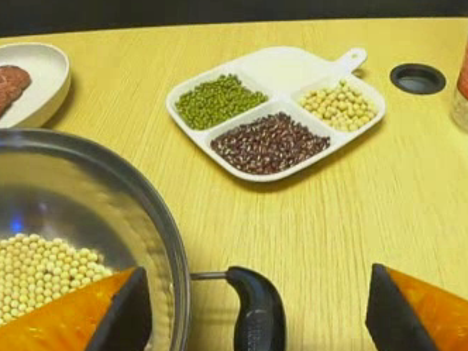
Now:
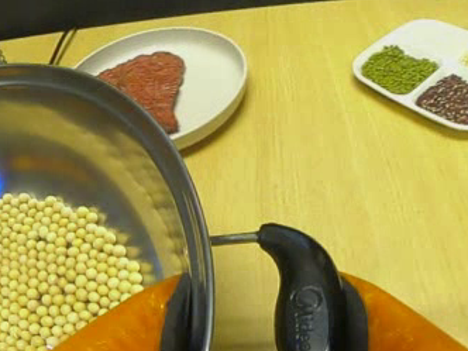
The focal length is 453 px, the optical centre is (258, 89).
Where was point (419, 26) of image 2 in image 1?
[273, 54]
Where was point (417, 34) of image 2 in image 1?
[267, 63]
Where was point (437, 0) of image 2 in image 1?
[324, 27]
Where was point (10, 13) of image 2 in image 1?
out of view
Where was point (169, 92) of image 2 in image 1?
out of view
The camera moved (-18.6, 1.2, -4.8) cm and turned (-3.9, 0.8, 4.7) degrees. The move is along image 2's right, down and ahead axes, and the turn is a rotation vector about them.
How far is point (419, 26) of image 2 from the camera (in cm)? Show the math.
Same point in image 1: (273, 54)
Lens distortion: too large to triangulate
Estimated depth: about 51.1 cm
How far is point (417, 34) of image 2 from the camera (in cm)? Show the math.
Same point in image 1: (267, 63)
Lens distortion: too large to triangulate
Estimated depth: about 49.7 cm
